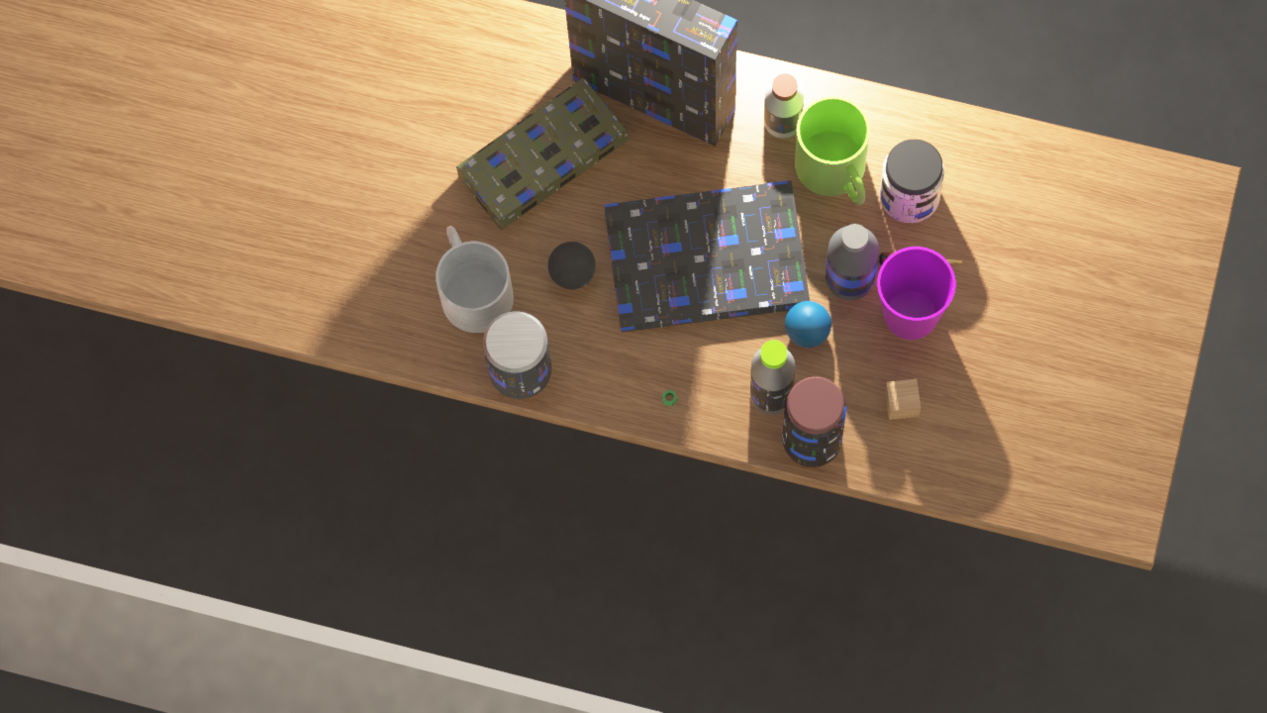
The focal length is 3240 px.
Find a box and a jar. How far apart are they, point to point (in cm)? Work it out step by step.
Box: pixel (658, 59), depth ≈ 372.4 cm
Jar: pixel (814, 422), depth ≈ 363.3 cm
Gap in the image plane ≈ 44.9 cm
Depth gap = 372.4 - 363.3 = 9.1 cm
Total distance = √(gap in the image plane² + depth gap²) = √(44.9² + 9.1²) = 45.8 cm
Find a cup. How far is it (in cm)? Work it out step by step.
Pixel: (915, 290)
Edge pixels: (916, 247), (916, 339)
Size in the image = 339 - 247 = 92 px
Real size ≈ 10.8 cm
Depth = focal length · real size / size in the image = 3240 · 10.8 / 92 = 380.3 cm
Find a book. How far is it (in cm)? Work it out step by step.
Pixel: (706, 255)
Edge pixels: (613, 268), (800, 243)
Size in the image = √((800 - 613)² + (268 - 243)²) = 189 px
Real size ≈ 22.3 cm
Depth = focal length · real size / size in the image = 3240 · 22.3 / 189 = 382.3 cm
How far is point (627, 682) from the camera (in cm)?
434.1
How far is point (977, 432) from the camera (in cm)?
377.5
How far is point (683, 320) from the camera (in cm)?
381.1
